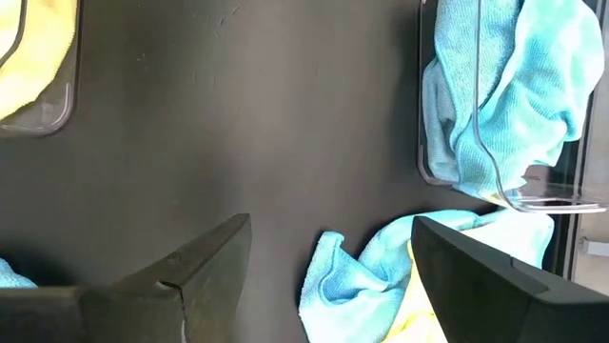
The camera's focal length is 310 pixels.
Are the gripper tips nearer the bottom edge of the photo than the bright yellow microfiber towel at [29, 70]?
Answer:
yes
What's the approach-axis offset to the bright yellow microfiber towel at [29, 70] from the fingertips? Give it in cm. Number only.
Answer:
12.3
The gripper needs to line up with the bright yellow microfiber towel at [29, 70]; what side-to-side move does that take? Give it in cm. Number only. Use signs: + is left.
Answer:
20.0
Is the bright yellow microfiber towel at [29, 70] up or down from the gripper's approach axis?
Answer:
up
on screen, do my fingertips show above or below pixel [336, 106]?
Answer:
below
